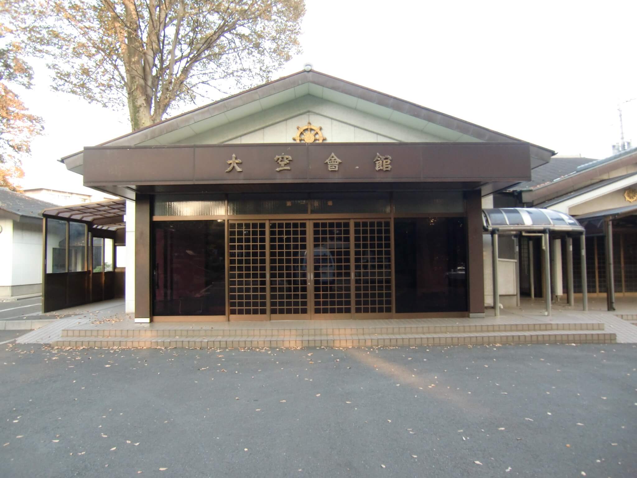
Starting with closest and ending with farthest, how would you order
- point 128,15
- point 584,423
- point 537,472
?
1. point 537,472
2. point 584,423
3. point 128,15

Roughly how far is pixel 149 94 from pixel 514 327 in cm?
1279

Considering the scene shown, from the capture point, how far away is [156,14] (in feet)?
42.6

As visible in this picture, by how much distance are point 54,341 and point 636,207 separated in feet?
44.2

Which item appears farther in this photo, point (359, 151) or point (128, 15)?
point (128, 15)

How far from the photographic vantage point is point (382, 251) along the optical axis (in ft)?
30.3

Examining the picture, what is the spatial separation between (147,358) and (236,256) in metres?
3.03

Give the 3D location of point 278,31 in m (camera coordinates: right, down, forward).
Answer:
(-1.49, -7.75, 14.81)

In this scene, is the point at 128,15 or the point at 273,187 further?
the point at 128,15

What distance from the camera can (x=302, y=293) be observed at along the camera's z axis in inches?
362

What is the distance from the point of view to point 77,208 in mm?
10891

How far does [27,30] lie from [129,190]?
334 inches

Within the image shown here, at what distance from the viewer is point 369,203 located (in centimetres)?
923

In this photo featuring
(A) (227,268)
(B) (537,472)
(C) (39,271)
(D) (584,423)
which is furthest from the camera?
(C) (39,271)

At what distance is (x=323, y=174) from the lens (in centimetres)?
770

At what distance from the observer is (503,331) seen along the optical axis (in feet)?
26.7

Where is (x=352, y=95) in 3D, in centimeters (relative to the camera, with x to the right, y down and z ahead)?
(73, -313, 862)

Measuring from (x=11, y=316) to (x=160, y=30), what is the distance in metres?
9.81

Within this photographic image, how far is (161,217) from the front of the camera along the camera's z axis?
29.9 ft

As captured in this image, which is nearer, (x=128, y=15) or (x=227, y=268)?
(x=227, y=268)

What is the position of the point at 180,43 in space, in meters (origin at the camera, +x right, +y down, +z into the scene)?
(-4.83, -6.84, 13.84)

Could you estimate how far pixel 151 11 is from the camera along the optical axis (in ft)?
39.9

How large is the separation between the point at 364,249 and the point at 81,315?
758cm
